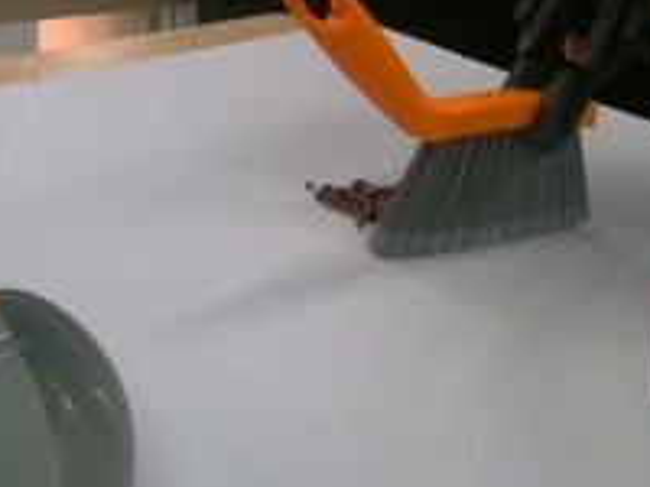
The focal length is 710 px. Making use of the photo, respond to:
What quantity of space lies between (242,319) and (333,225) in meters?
0.100

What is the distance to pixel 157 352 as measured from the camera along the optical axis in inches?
10.40

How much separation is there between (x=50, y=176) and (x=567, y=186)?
280 millimetres

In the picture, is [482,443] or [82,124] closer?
[482,443]

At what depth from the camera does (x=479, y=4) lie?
42.62 inches

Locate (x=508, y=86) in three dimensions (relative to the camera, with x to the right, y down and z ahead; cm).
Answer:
(9.6, -8.4, 39.1)

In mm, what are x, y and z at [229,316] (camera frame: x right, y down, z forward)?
(-40, 31, 291)

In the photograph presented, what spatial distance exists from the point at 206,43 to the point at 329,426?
0.480m

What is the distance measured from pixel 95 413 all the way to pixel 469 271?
0.704 ft

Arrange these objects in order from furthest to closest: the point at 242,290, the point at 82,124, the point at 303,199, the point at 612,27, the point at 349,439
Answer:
the point at 82,124 > the point at 303,199 > the point at 612,27 > the point at 242,290 > the point at 349,439

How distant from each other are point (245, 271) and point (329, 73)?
1.064ft

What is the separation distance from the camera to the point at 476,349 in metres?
0.307

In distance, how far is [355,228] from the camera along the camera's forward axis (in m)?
0.377

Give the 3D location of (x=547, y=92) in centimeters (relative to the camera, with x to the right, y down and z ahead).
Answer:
(10.9, -7.5, 36.6)

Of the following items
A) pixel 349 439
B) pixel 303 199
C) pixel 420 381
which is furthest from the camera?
pixel 303 199

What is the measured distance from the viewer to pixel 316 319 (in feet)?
0.992

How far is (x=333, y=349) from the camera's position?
0.944ft

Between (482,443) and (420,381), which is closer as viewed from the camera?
(482,443)

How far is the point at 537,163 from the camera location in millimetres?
386

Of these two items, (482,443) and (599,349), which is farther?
(599,349)

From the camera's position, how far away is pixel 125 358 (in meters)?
0.257

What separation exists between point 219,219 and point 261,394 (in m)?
0.124

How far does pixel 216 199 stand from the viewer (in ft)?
1.227
